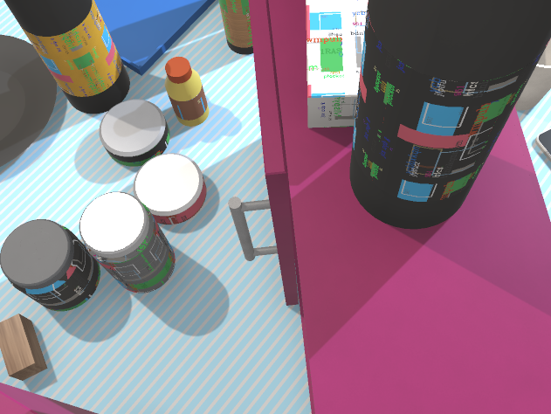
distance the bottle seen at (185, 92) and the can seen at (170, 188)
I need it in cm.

11.8 cm

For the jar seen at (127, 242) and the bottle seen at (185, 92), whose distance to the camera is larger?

the bottle

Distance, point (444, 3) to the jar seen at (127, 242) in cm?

44.6 cm

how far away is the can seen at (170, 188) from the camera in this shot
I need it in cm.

71.8 cm

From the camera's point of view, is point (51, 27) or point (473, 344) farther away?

point (51, 27)

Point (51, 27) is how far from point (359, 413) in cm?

53.8 cm

